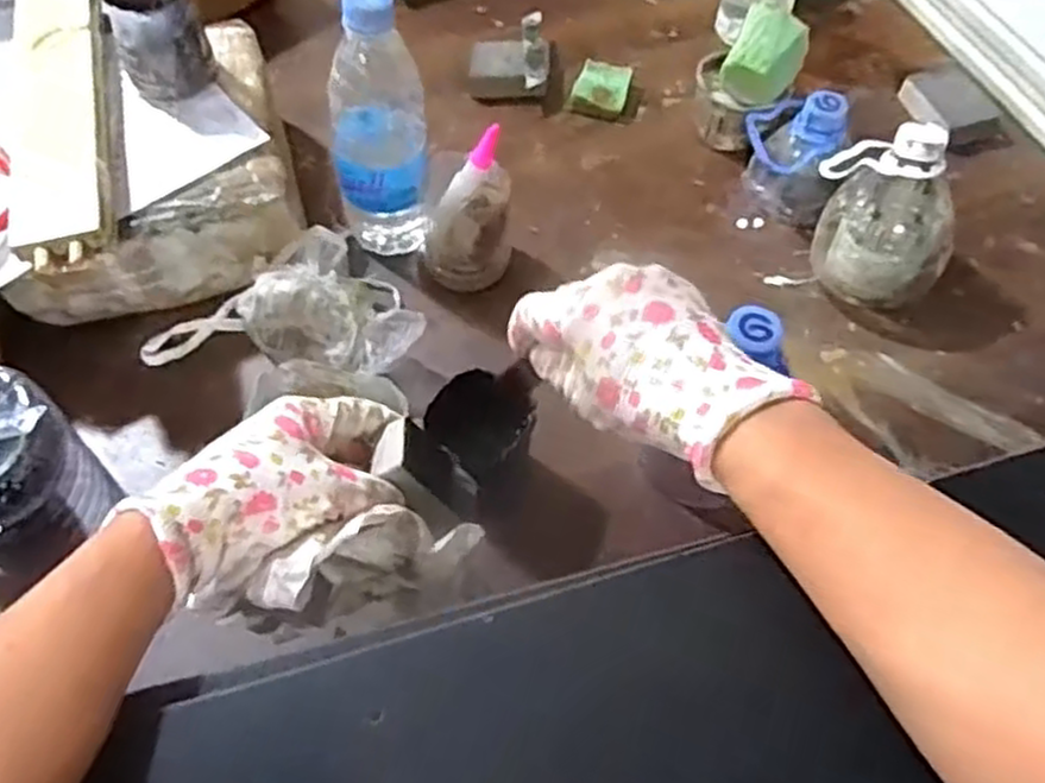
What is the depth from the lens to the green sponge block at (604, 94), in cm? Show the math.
Opposite edges: (572, 84), (632, 97)
True span across the line of sight ≈ 5.5 cm
Apparent span = √((632 − 572)² + (97 − 84)²) = 61 px
Focal length ≈ 870 px
Distance = focal length × true span / apparent span = 870 × 5.5 / 61 = 78.4 cm
